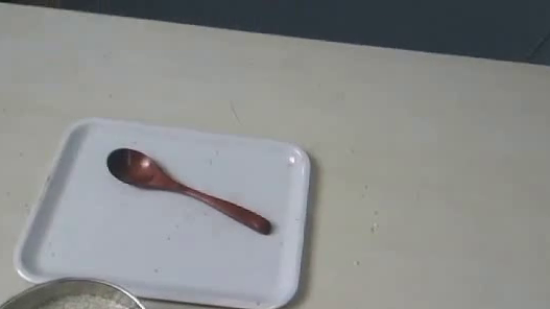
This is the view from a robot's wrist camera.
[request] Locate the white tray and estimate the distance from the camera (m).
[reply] (77, 252), 0.481 metres
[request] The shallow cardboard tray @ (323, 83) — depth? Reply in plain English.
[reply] I don't see any shallow cardboard tray in this image.
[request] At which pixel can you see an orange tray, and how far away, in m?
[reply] This photo doesn't show any orange tray.
